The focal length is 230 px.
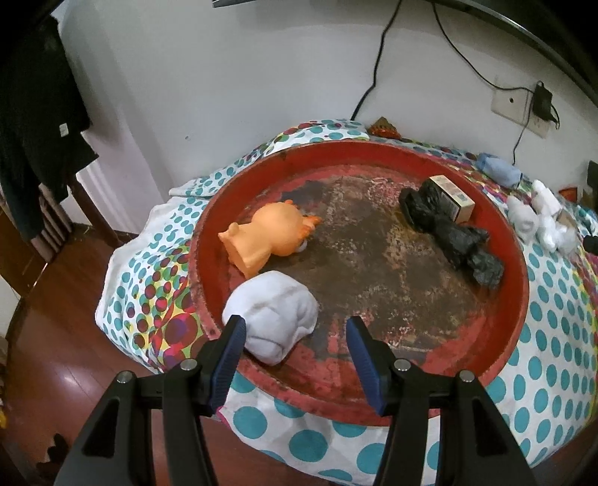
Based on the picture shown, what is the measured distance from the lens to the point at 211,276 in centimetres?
18.8

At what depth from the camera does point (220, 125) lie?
19.06 inches

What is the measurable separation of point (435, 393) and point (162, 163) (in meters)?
0.841

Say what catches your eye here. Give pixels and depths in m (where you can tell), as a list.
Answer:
- orange toy (269, 239): 0.183 m
- red tray (521, 262)
- white sock ball (273, 318): 0.131 m
- black crumpled bag (449, 232): 0.182 m
- small box (454, 198): 0.207 m

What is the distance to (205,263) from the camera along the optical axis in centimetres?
18.5

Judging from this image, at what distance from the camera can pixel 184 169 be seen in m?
0.630

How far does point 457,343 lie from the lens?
0.461 ft

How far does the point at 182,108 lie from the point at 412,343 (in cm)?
67.7

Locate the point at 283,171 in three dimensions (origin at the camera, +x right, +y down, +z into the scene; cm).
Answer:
(-1.6, -11.4, 28.8)

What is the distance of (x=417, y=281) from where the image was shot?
0.598ft

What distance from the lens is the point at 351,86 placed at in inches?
13.41

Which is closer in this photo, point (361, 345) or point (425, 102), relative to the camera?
point (361, 345)

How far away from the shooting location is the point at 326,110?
1.304 ft

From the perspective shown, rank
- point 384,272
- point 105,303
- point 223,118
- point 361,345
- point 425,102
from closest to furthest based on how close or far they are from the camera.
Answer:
point 361,345 → point 384,272 → point 425,102 → point 105,303 → point 223,118

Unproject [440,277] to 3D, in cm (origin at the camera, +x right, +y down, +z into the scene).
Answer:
(13.4, 1.8, 18.2)

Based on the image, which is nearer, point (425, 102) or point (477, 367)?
point (477, 367)

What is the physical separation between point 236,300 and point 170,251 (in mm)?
316

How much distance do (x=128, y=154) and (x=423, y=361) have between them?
3.241ft
